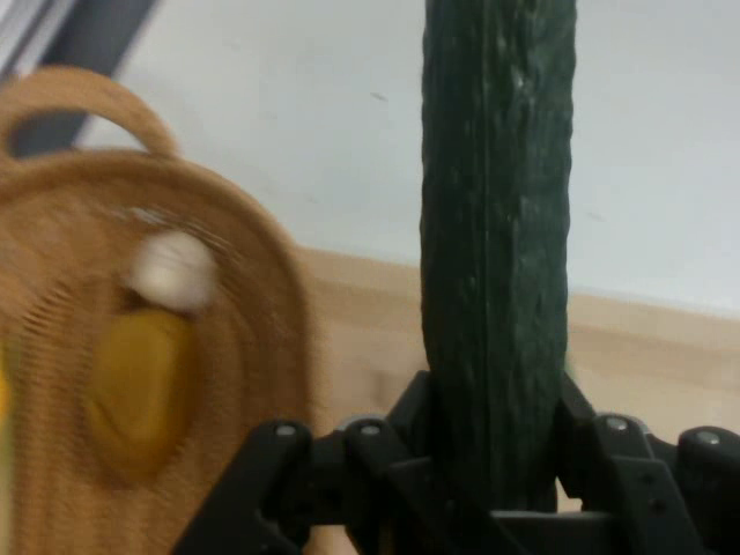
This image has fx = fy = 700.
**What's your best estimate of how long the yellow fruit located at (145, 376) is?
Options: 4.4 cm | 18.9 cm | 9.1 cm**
9.1 cm

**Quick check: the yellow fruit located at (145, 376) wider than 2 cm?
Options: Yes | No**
Yes

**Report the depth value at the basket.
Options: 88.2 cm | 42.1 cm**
42.1 cm

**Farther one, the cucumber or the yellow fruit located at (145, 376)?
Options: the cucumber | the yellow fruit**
the yellow fruit

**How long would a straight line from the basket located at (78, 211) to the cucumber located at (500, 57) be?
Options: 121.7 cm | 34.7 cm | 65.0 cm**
34.7 cm

